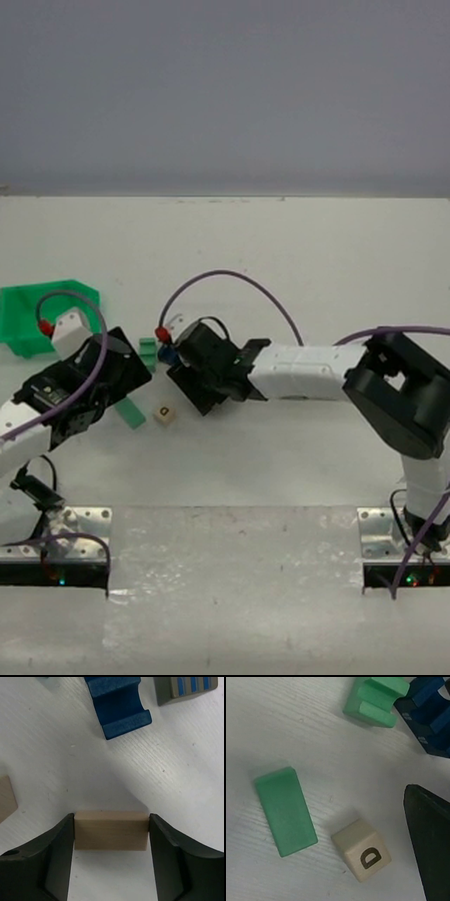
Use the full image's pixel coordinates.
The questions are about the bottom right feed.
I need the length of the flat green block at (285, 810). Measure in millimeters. 61
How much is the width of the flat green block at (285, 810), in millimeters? 29
